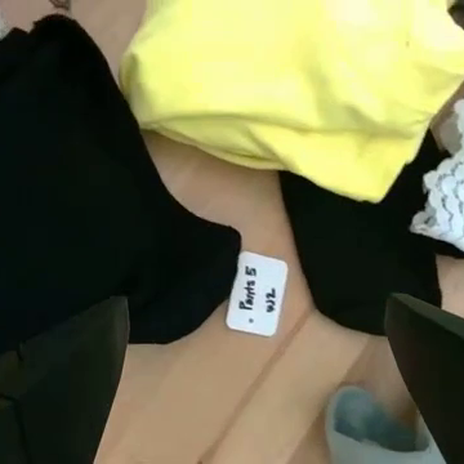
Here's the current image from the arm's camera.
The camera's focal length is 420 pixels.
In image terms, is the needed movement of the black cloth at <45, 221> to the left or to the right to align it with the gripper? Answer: right
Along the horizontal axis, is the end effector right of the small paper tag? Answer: Nope
